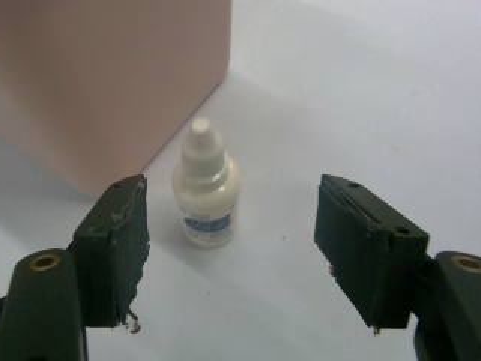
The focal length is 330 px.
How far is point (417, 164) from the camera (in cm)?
20.0
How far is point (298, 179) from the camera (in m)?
0.199
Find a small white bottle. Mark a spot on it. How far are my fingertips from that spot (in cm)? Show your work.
Where the fingertips would meet: pixel (229, 199), depth: about 11.2 cm
Small white bottle: pixel (208, 176), depth: about 12.8 cm
Ahead = object depth - fingertip depth = 12.8 - 11.2 = 1.6 cm
Right of the fingertips: about -0.7 cm
Down from the fingertips: about -0.8 cm
Straight-line distance = sqrt(ahead^2 + right^2 + down^2) = sqrt(1.6^2 + (-0.7)^2 + (-0.8)^2) = 1.9 cm
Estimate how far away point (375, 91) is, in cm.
23.2
